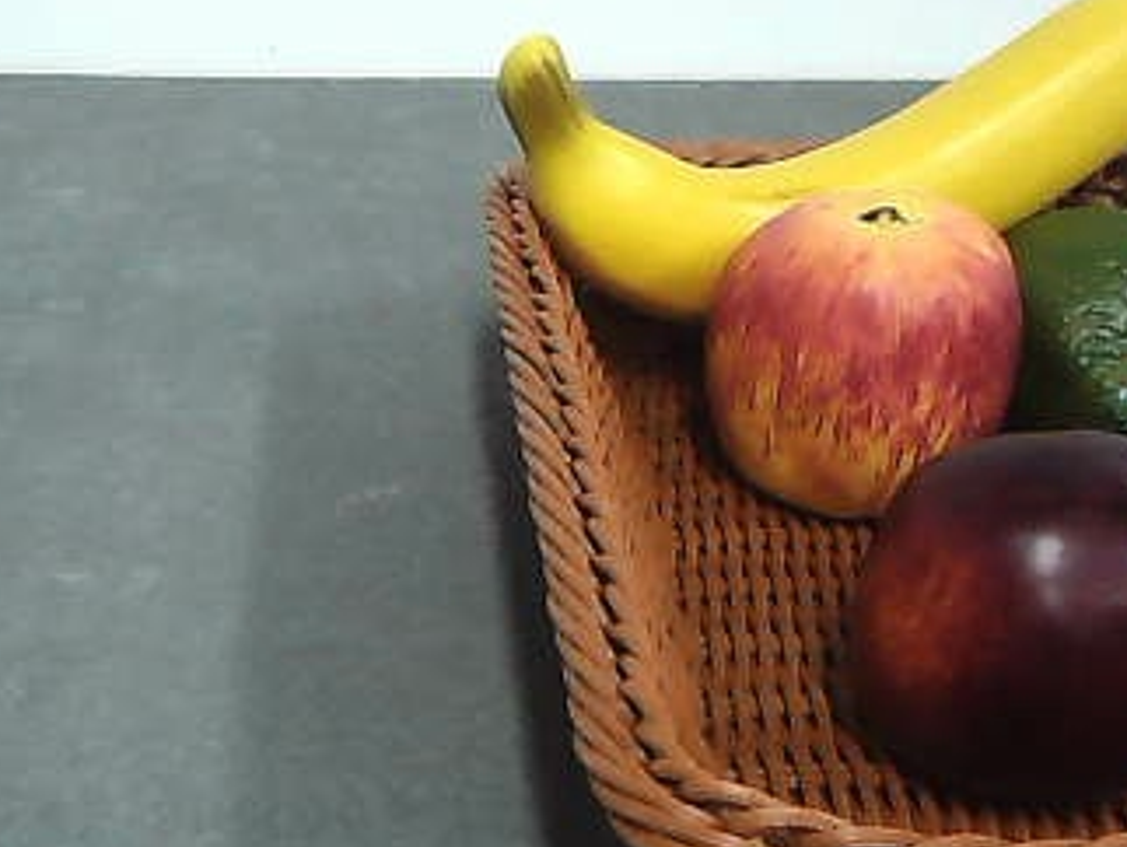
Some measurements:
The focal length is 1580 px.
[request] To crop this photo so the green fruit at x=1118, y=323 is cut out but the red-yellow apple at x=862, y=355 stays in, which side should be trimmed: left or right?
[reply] right
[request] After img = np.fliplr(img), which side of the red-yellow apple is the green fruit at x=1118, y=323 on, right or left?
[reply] left
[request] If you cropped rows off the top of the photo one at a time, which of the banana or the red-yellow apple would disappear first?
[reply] the banana
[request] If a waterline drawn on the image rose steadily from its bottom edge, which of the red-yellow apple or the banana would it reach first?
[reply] the red-yellow apple
